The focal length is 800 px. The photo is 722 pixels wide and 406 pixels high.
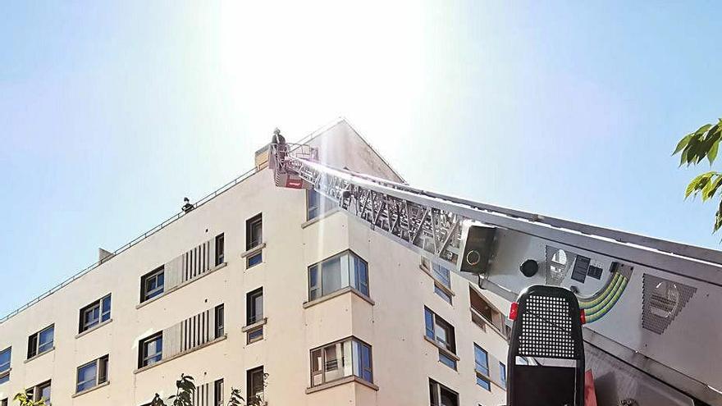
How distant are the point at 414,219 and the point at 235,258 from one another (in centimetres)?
1276

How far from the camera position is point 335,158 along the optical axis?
22.4m

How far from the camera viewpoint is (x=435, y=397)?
22000mm

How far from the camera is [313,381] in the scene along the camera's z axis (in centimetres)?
1925

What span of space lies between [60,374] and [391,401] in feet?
45.9

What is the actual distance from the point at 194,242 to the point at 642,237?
69.1ft

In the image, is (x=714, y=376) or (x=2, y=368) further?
(x=2, y=368)

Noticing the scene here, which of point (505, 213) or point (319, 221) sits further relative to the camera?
point (319, 221)

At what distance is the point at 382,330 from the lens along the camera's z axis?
20328 millimetres

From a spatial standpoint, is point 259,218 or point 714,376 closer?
point 714,376

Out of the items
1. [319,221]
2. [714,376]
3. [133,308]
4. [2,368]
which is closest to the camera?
[714,376]

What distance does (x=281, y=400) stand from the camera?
19.7 meters

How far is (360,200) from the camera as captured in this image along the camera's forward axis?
14.4m

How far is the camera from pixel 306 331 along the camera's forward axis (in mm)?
19969

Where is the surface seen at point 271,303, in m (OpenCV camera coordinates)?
(-2.38, 2.67, 21.20)

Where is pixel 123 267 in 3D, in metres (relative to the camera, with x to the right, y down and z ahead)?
(-8.05, 2.20, 27.12)

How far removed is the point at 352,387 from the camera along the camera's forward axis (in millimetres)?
18422

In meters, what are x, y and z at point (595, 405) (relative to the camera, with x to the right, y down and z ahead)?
(1.23, 1.06, 4.19)

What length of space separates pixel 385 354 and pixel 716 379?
55.0ft

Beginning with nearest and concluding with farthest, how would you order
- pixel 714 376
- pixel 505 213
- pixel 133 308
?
1. pixel 714 376
2. pixel 505 213
3. pixel 133 308

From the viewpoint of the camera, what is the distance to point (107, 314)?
27.2m

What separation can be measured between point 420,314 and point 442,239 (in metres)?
13.4

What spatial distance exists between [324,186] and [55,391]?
51.9 ft
